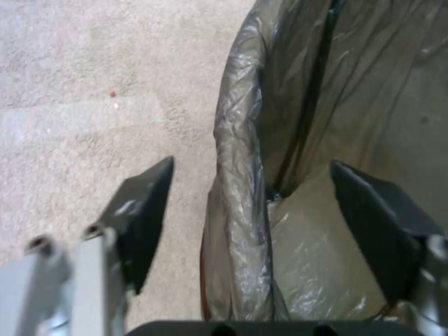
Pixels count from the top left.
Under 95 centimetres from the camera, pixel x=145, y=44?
Yes
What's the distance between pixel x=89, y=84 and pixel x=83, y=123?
About 5.4 centimetres
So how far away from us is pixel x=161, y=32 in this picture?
About 39.9 centimetres
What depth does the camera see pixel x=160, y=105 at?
About 34.6 centimetres
